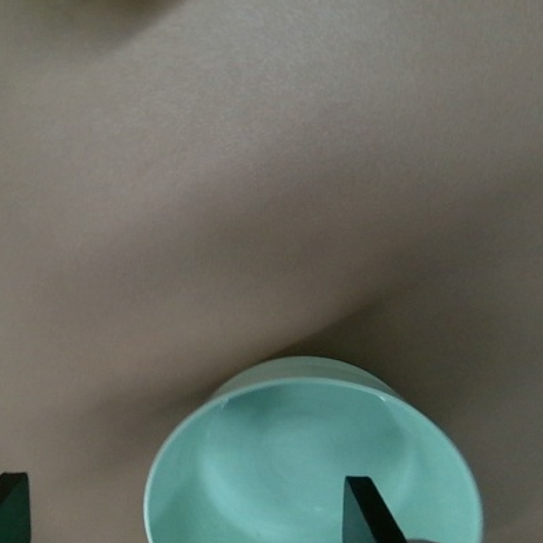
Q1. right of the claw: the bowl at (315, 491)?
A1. yes

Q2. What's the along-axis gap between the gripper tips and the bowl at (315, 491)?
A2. 6.2cm

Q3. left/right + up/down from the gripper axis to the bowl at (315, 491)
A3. right: 5.0cm and down: 3.3cm

